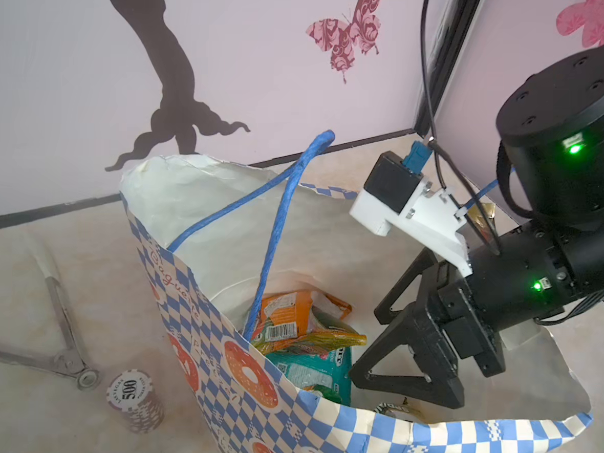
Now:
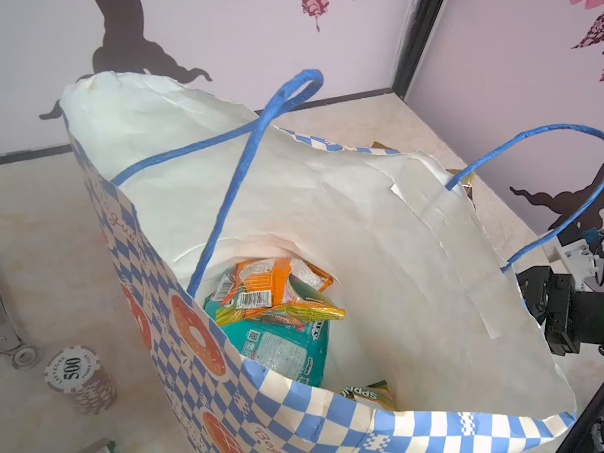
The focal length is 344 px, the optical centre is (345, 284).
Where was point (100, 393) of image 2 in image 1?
[151, 413]
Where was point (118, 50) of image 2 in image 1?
[172, 111]
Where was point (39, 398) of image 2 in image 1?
[97, 417]
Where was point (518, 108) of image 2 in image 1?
hidden
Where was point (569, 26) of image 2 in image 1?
hidden
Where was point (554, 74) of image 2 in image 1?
hidden
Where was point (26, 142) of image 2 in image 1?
[92, 191]
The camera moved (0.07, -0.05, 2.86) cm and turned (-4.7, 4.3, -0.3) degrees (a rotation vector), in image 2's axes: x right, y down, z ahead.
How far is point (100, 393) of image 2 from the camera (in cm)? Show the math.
Match in image 1: (151, 413)
Lens distortion: small, but non-square pixels can throw off triangulation
Depth by eye ≈ 32.2 cm
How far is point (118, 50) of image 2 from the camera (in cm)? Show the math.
Match in image 1: (172, 111)
Lens distortion: small, but non-square pixels can throw off triangulation
Depth by eye ≈ 49.4 cm
